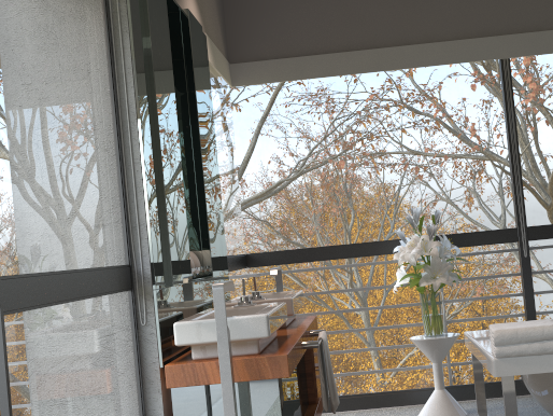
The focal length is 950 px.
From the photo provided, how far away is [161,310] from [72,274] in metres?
0.79

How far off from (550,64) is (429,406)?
363 centimetres

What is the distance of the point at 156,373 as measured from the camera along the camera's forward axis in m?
3.51

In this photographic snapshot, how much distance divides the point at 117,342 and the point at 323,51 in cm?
257

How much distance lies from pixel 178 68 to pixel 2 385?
272cm

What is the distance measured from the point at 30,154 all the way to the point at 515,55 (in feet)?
10.2

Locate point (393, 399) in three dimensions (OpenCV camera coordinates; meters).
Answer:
(0.76, 1.24, 6.17)

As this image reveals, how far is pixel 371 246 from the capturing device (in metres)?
6.21

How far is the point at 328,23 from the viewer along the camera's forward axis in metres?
6.27

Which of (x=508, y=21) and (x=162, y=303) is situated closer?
(x=162, y=303)

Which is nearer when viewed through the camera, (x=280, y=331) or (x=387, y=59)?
(x=280, y=331)

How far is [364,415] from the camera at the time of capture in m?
5.98

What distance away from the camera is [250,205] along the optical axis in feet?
62.8

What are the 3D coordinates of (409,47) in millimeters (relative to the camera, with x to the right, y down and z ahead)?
(867, -1041, 6194)

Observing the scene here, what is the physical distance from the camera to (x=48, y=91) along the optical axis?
5289 mm

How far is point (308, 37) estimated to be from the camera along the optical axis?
6276mm

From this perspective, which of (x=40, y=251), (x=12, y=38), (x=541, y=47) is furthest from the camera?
(x=541, y=47)

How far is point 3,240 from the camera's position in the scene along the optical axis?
9.82 feet

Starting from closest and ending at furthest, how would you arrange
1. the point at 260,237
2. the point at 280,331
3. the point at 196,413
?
1. the point at 196,413
2. the point at 280,331
3. the point at 260,237

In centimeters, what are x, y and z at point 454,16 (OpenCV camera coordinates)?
(116, -125, 618)

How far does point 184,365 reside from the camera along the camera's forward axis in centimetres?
346

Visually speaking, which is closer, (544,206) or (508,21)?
(508,21)

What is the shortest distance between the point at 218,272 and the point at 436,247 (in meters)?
1.40
